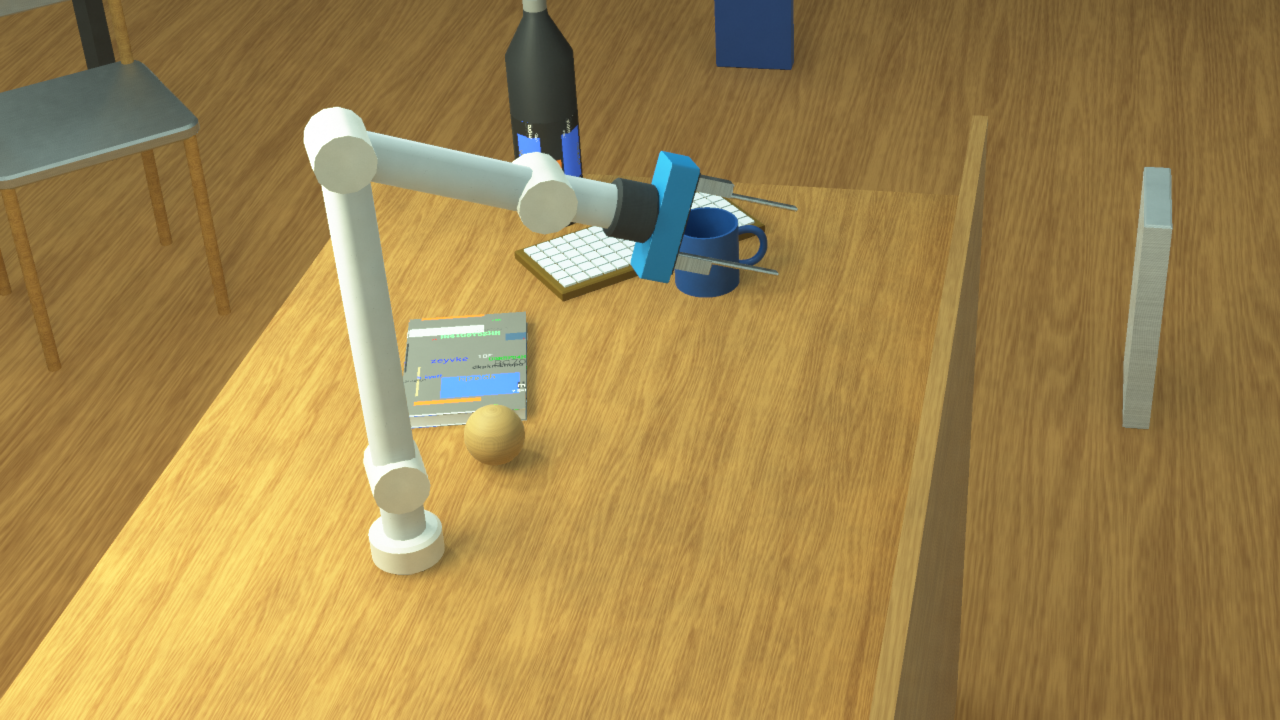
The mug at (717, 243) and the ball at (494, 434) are 43 cm apart.
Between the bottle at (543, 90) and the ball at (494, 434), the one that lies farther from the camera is the bottle.
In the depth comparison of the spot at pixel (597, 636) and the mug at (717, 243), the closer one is the spot at pixel (597, 636).
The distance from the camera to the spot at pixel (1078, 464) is 354 cm.
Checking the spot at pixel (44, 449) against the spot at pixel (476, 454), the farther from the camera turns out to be the spot at pixel (44, 449).
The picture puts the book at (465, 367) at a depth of 221 cm.
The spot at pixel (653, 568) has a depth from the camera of 191 cm.
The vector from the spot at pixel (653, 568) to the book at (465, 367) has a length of 42 cm.
